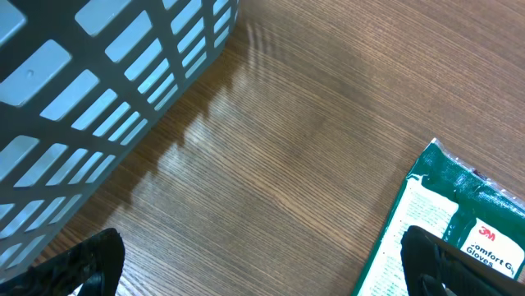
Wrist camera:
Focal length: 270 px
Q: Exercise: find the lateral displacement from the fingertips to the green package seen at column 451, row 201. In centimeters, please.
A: 18.3 cm to the right.
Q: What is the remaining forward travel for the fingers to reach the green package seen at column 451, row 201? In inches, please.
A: Roughly 5.4 in ahead of the tips.
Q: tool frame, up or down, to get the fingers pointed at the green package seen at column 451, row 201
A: It's down.
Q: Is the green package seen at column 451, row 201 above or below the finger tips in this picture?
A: In the picture, the green package seen at column 451, row 201 is above the finger tips.
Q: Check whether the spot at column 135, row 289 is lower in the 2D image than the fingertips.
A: Yes.
